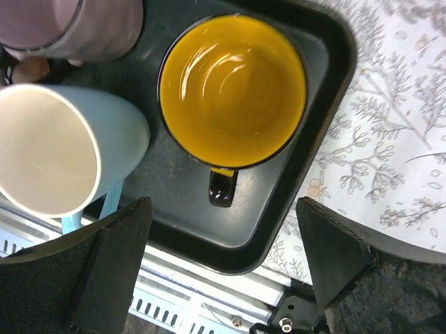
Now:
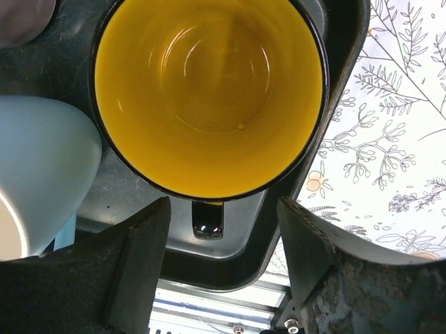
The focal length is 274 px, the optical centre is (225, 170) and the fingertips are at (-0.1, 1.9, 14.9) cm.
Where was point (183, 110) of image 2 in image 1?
[214, 116]
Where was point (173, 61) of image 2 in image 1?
[212, 81]
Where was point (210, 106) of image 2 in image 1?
[235, 115]
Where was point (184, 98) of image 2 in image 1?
[216, 107]
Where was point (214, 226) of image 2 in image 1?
[225, 193]
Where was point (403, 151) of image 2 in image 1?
[392, 170]
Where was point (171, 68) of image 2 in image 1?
[210, 86]
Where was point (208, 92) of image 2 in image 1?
[234, 106]
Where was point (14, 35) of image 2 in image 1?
[108, 54]
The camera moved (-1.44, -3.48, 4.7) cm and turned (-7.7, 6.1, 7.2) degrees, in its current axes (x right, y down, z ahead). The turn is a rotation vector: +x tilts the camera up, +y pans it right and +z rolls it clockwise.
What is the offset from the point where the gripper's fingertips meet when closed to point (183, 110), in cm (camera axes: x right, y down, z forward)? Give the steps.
Match in image 1: (214, 116)
Lens distortion: small
With the camera's turn undone = (214, 116) rotated by (7.7, -6.1, -7.2) degrees = (174, 79)
Shift in y = 79 - 110 = -31 px
Pixels from centre = 79 - 170 = -91 px
Depth = (focal length * move down - pixels from centre * move ahead) / shift = (274 * (-3.48) - (-91) * 4.7) / (-31) = (-953.52 - (-427.7)) / (-31) = -525.82 / (-31) = 17.0 cm
Right of the camera = (x - centre x) * depth / focal length = (183 - 225) * 17.0 / 274 = -2.6 cm
Down from the camera = (y - centre y) * depth / focal length = (110 - 170) * 17.0 / 274 = -3.7 cm
Offset = (right, down, depth) - fingertips = (-2.6, -3.7, 17.0) - (-0.1, 1.9, 14.9) = (-2.5, -5.6, 2.1) cm
Would closing now pinch that exact spot? no
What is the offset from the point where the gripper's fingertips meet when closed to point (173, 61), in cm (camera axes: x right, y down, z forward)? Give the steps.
Match in image 1: (212, 81)
Lens distortion: small
With the camera's turn undone = (212, 81) rotated by (7.7, -6.1, -7.2) degrees = (167, 41)
Shift in y = 41 - 61 = -20 px
Pixels from centre = 41 - 170 = -129 px
Depth = (focal length * move down - pixels from centre * move ahead) / shift = (274 * (-3.48) - (-129) * 4.7) / (-20) = (-953.52 - (-606.3)) / (-20) = -347.22 / (-20) = 17.4 cm
Right of the camera = (x - centre x) * depth / focal length = (173 - 225) * 17.4 / 274 = -3.3 cm
Down from the camera = (y - centre y) * depth / focal length = (61 - 170) * 17.4 / 274 = -6.9 cm
Offset = (right, down, depth) - fingertips = (-3.3, -6.9, 17.4) - (-0.1, 1.9, 14.9) = (-3.2, -8.8, 2.5) cm
Would closing now pinch that exact spot? no
